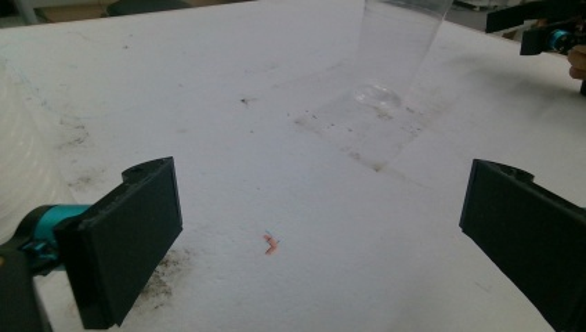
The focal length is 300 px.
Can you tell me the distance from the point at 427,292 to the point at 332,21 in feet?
1.420

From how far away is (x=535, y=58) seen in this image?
44.6 centimetres

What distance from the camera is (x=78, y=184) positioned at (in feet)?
0.523

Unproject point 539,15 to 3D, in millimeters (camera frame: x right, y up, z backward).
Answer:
(268, 163, -324)

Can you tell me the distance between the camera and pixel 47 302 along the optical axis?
0.098 meters

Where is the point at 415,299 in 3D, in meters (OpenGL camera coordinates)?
(0.055, -0.060, -0.134)

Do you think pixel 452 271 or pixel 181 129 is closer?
pixel 452 271

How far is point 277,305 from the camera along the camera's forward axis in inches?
4.90

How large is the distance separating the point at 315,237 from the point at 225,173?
0.066 meters

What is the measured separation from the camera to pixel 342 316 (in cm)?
12.4

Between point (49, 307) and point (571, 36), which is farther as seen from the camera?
point (571, 36)

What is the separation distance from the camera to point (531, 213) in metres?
0.071

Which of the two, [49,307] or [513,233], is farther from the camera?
[49,307]

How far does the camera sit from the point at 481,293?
5.52 inches

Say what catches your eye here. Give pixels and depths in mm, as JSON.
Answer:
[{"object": "tiny red scrap", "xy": [272, 242], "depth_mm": 147}]

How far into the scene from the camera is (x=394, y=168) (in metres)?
0.204

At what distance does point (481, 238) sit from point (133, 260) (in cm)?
9.6

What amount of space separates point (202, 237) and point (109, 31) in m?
0.303
